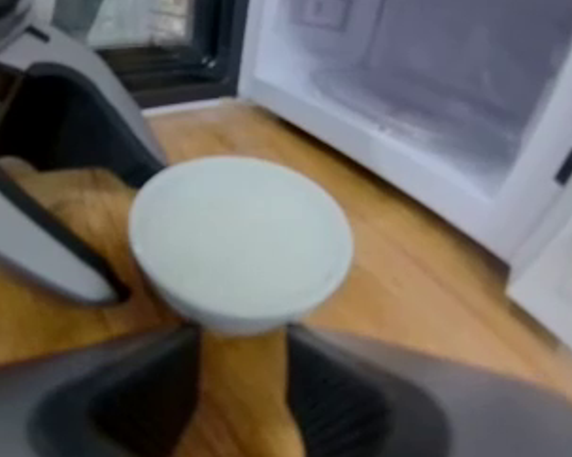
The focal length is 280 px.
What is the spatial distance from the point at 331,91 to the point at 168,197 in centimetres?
23.8

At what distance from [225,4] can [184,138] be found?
15.6 centimetres

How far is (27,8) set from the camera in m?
0.07

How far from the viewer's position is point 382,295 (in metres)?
0.18

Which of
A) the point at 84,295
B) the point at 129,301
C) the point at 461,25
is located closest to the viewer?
the point at 84,295

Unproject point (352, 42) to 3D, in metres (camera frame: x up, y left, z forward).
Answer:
(0.302, -0.119, 0.411)

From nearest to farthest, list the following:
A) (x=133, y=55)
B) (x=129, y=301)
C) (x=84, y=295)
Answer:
(x=84, y=295), (x=129, y=301), (x=133, y=55)

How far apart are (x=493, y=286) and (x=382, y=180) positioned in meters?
0.14

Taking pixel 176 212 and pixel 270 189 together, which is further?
pixel 270 189

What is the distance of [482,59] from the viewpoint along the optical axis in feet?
1.11

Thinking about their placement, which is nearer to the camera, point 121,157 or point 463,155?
point 121,157

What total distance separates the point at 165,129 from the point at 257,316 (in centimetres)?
22.7

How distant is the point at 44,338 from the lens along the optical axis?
0.349 feet

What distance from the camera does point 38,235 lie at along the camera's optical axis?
7.4cm

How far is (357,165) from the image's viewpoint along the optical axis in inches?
11.26

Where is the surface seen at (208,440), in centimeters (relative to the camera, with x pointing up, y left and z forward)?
(-8.8, 2.8, 10.2)

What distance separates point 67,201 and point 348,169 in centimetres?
24.6

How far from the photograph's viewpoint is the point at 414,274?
0.19 meters

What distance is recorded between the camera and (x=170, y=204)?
0.13m

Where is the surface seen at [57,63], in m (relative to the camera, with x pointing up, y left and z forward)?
(0.073, 0.102, 0.089)

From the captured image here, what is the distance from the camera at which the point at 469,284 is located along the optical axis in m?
0.20

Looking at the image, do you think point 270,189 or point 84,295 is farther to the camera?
point 270,189

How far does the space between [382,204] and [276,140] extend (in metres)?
0.13
